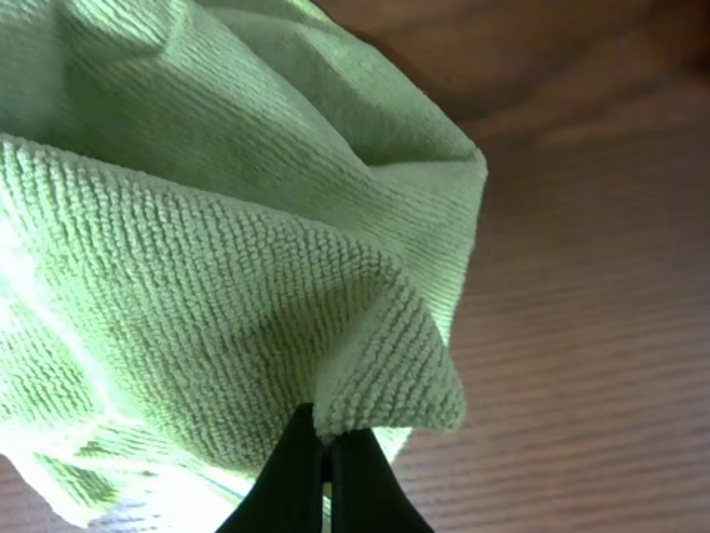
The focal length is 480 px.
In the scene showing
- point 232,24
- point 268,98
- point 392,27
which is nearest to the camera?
point 268,98

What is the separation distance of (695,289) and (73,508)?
0.239 metres

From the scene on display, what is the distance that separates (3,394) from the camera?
0.120m

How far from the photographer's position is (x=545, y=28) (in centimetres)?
17.9

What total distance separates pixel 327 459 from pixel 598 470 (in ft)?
0.491

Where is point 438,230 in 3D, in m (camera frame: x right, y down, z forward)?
(0.025, -0.011, 0.148)

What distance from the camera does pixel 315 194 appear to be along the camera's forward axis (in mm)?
133

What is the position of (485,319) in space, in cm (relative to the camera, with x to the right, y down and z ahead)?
(4.8, 1.9, 18.0)

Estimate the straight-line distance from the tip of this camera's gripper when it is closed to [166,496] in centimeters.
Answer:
11.8

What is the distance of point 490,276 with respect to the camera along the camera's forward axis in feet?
0.591

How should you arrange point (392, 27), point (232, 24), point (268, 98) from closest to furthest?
point (268, 98), point (232, 24), point (392, 27)

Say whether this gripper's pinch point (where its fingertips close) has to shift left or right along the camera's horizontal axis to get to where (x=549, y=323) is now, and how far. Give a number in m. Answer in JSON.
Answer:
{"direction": "right", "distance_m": 0.077}

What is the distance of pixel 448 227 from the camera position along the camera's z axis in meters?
0.150

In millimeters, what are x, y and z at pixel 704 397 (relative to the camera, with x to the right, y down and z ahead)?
(127, 48, 183)

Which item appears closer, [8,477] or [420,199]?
[420,199]

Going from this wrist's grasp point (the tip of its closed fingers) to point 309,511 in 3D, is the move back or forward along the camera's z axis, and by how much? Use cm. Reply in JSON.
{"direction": "back", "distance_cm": 3.7}

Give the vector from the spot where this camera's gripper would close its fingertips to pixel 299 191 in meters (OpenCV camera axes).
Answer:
(-0.009, -0.055, 0.037)

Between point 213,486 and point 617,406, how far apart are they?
0.152 m

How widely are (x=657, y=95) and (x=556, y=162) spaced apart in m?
0.044

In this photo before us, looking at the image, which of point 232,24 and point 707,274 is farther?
point 707,274

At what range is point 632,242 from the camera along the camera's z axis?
0.595ft

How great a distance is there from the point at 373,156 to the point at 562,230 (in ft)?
0.249

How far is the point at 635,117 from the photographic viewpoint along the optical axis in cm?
18.1

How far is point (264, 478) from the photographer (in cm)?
6.3

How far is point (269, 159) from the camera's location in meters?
0.129

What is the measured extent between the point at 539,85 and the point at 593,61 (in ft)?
0.071

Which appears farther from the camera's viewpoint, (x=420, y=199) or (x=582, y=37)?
(x=582, y=37)
